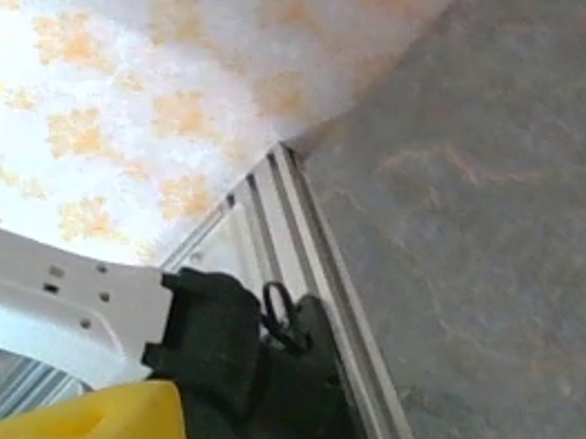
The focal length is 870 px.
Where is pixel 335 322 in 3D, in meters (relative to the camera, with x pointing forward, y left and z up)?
(0.665, -0.033, -0.075)

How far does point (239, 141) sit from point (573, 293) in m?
0.44

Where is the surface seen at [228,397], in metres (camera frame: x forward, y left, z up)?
(0.539, 0.036, -0.102)

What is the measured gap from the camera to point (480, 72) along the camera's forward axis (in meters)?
0.67

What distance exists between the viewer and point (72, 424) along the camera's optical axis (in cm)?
8.7

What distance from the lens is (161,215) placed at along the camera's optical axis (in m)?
0.90

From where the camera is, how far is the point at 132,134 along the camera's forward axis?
32.95 inches

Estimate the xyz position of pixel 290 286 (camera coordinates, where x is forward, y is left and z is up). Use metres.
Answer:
(0.734, 0.000, -0.053)

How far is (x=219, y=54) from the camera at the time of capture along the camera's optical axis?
80.4cm

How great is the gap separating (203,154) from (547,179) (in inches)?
15.66

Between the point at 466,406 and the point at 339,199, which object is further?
the point at 339,199

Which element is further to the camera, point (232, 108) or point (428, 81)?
point (232, 108)

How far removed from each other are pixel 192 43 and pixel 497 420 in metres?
0.45

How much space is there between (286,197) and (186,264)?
5.50 inches

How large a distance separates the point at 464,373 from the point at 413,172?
188mm

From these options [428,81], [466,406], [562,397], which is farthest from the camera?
[428,81]

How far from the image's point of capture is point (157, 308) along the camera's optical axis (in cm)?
52.7

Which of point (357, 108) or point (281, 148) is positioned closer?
point (357, 108)

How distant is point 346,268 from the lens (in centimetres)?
68.5

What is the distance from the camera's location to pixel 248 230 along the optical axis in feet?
2.72

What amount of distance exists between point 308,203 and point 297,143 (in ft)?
0.36

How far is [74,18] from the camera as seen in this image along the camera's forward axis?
760mm

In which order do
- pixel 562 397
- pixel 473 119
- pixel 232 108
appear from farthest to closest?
pixel 232 108, pixel 473 119, pixel 562 397
